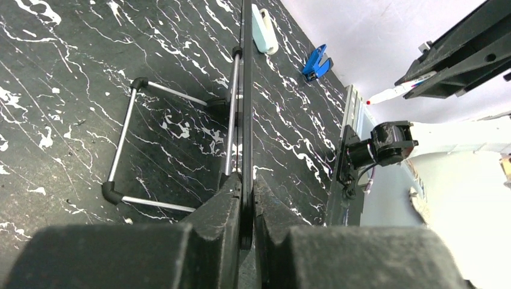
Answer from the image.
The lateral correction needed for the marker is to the right.
